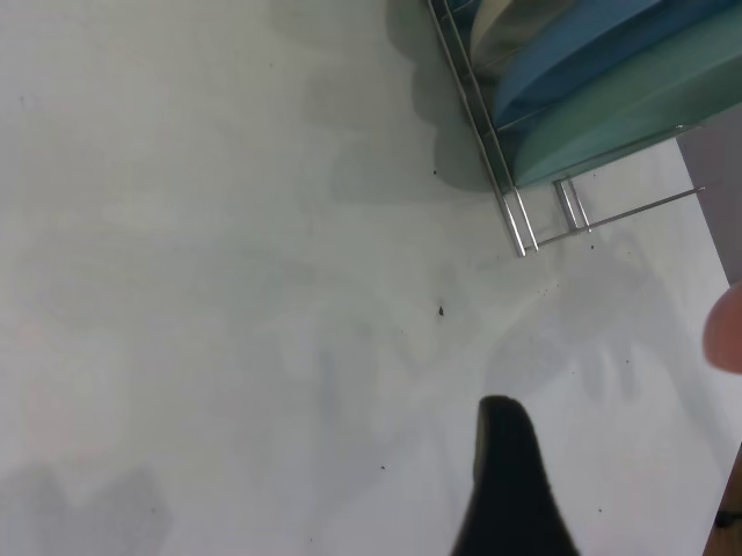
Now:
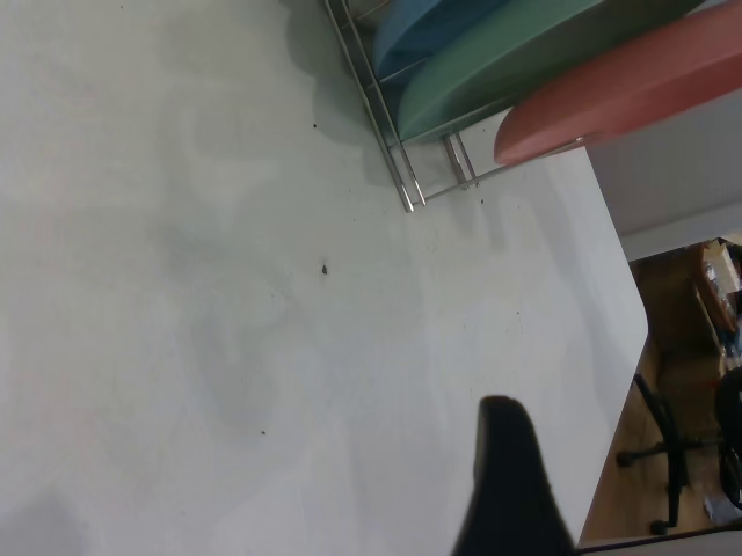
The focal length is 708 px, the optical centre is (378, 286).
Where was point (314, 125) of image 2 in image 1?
[434, 172]
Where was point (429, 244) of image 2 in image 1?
[539, 290]
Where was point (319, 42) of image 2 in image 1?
[441, 93]
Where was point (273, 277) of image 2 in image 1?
[392, 317]
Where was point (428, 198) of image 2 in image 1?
[540, 244]
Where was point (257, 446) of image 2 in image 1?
[374, 481]
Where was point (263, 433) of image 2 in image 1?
[380, 469]
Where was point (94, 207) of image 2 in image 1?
[241, 248]
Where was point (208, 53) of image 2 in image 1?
[342, 106]
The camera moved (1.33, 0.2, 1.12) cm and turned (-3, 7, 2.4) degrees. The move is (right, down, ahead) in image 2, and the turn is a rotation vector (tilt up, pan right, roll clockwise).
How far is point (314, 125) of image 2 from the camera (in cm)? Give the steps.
In image 1: (434, 172)
Lens distortion: small
Corrected for the turn = (434, 172) rotated by (3, -7, -2.4) degrees = (342, 133)
Shift in x = 342 - 314 = 28 px
Pixels from centre = 342 - 378 = -36 px
Depth = (focal length * move right - pixels from centre * move ahead) / shift = (708 * 1.33 - (-36) * 1.12) / 28 = (941.64 - (-40.32)) / 28 = 981.96 / 28 = 35.1 cm
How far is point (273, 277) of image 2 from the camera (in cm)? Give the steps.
In image 1: (392, 317)
Lens distortion: small
Corrected for the turn = (392, 317) rotated by (3, -7, -2.4) degrees = (306, 281)
Shift in x = 306 - 273 = 33 px
Pixels from centre = 306 - 378 = -72 px
Depth = (focal length * move right - pixels from centre * move ahead) / shift = (708 * 1.33 - (-72) * 1.12) / 33 = (941.64 - (-80.64)) / 33 = 1022.28 / 33 = 31.0 cm
